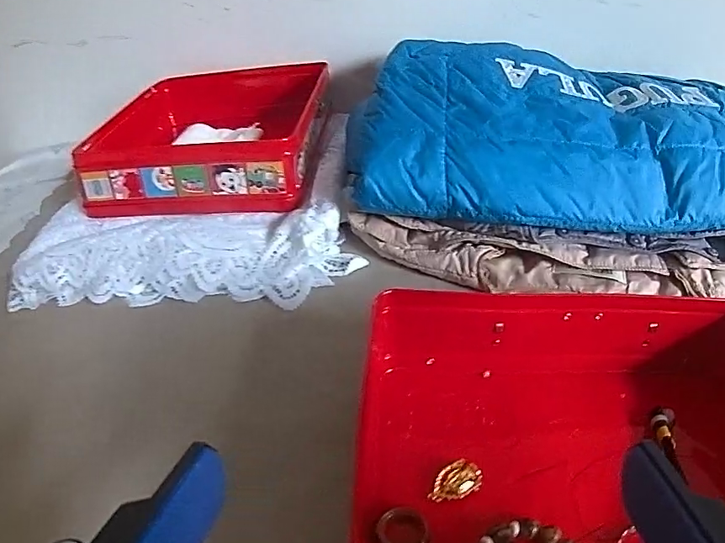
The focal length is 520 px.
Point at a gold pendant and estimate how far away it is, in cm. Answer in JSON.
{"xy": [457, 480], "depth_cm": 26.8}
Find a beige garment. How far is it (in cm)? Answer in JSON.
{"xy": [590, 264], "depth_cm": 38.8}
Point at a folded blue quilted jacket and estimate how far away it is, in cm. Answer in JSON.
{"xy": [590, 155], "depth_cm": 37.0}
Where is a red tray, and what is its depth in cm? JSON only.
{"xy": [590, 340], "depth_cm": 31.5}
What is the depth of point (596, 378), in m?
0.33
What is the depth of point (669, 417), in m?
0.30
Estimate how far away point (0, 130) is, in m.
0.57
